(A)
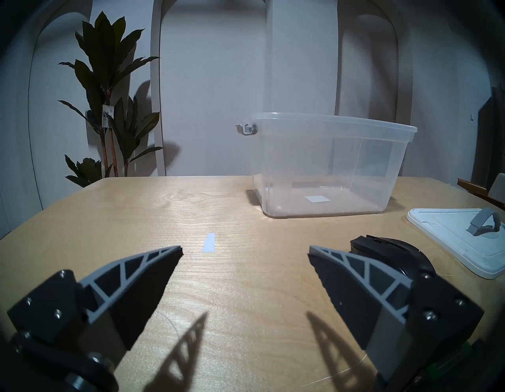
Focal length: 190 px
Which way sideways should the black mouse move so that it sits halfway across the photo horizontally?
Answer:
left
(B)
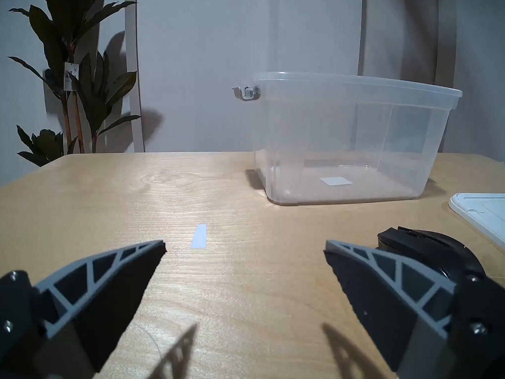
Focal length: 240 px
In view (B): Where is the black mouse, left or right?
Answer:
right
